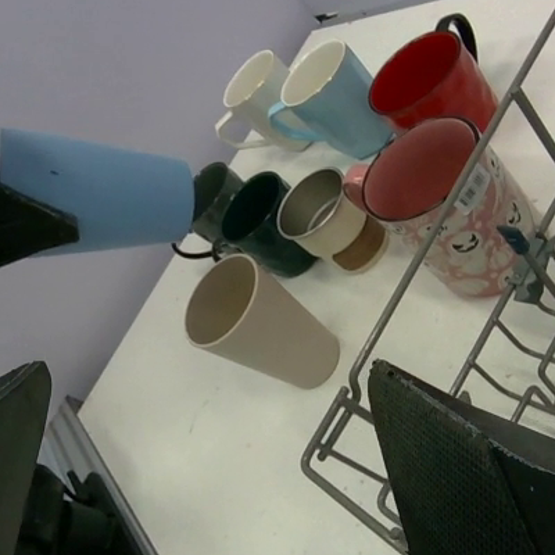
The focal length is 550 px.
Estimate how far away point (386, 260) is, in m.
0.512
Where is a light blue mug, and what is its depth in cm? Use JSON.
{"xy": [325, 92], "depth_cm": 52.6}
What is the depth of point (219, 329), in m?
0.477
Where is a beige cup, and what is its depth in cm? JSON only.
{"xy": [219, 315], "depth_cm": 48.3}
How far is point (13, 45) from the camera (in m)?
0.702
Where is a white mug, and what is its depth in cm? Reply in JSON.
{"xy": [253, 89], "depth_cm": 65.2}
